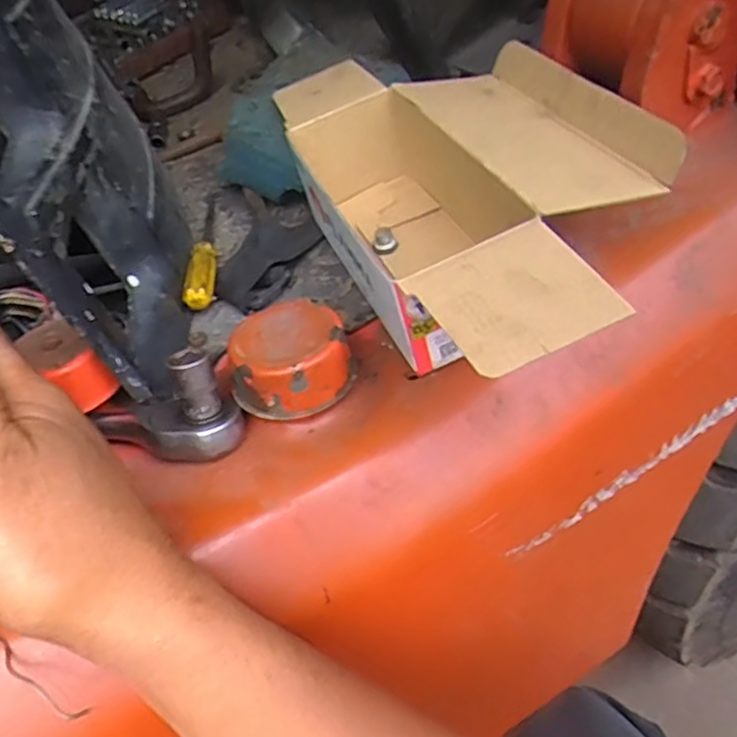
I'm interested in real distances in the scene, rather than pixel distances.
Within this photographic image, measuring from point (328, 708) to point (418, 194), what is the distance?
1.020ft

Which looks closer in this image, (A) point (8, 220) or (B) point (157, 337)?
(A) point (8, 220)

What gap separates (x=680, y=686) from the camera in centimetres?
77.3

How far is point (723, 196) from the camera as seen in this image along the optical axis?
1.206 ft

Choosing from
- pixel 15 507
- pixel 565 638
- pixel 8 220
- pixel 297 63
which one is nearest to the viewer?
pixel 15 507

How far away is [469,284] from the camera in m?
0.258

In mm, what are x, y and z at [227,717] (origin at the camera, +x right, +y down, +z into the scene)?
(-48, 118, 214)

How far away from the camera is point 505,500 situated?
1.055 ft

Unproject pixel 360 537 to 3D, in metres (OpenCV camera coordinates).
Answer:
(-0.003, 0.078, 0.292)

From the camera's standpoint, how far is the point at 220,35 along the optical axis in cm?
79.5

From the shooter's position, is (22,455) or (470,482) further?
(470,482)

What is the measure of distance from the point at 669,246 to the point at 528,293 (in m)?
0.144

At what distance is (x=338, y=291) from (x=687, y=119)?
0.232 meters

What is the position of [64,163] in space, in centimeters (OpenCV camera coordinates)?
(-13.9, -9.4, 29.0)

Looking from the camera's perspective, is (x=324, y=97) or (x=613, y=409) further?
(x=324, y=97)

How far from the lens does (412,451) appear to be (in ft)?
0.992

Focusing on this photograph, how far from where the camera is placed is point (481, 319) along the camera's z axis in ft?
0.802

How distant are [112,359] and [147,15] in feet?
2.458

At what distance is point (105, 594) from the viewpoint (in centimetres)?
20.4

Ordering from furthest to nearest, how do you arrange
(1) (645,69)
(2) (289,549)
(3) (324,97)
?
(3) (324,97) → (1) (645,69) → (2) (289,549)

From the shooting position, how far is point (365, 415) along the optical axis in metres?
0.312

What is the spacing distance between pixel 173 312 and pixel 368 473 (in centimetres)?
15.4

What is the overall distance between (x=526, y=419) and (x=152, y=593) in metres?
0.192
